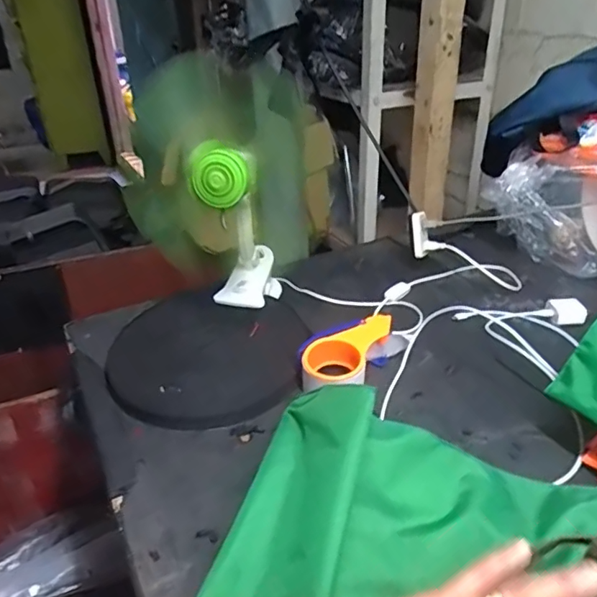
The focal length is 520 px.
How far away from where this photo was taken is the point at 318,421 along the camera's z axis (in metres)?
0.494

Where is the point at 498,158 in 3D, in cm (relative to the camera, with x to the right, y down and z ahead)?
(37.5, -26.2, 97.3)

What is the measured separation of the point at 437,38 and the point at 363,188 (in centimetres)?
45.9

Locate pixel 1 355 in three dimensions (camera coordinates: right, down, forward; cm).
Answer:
(-85.2, 16.4, 149.2)

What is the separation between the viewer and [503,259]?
105.4 cm

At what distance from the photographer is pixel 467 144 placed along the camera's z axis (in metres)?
1.618

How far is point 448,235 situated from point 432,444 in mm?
694

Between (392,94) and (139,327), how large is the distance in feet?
3.037

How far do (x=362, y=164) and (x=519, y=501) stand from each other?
112.5 centimetres

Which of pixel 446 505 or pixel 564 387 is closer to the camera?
pixel 446 505

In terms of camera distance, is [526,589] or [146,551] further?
[146,551]

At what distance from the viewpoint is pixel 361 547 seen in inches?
17.14

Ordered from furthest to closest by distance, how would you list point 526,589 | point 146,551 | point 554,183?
point 554,183 > point 146,551 > point 526,589

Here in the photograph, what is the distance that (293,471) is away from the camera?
474 millimetres

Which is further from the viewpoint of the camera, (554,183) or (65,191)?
(65,191)

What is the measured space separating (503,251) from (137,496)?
0.835 metres

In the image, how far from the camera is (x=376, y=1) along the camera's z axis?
3.941ft

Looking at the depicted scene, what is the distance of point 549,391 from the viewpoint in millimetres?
580

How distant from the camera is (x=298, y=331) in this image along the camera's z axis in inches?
29.99

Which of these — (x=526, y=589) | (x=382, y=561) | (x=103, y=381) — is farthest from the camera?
(x=103, y=381)

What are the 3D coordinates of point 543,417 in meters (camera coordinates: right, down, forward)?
(0.315, 0.153, 0.670)

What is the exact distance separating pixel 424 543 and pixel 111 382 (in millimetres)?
454

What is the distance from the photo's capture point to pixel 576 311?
0.812 meters
